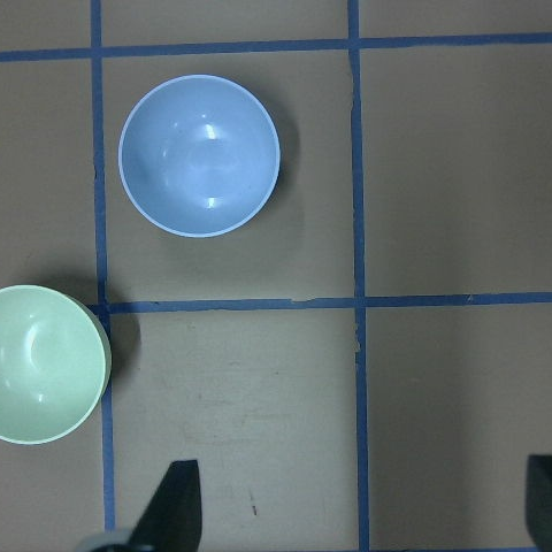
**Fingertips: closer than 300mm to the small glossy mint-green bowl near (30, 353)?
a. Yes
b. No**
b

